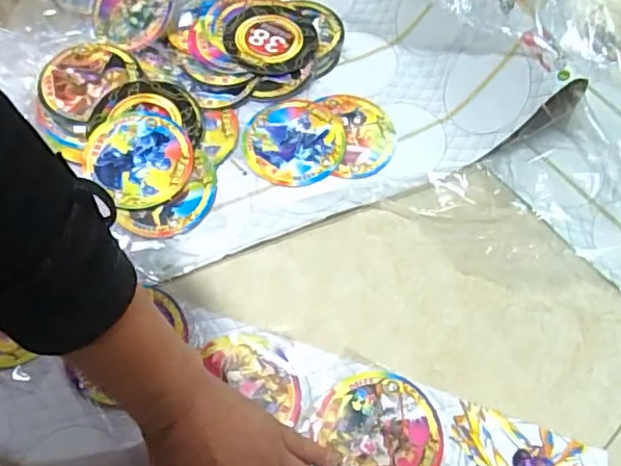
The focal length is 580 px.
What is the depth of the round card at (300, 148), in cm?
55.8
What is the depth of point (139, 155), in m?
0.53
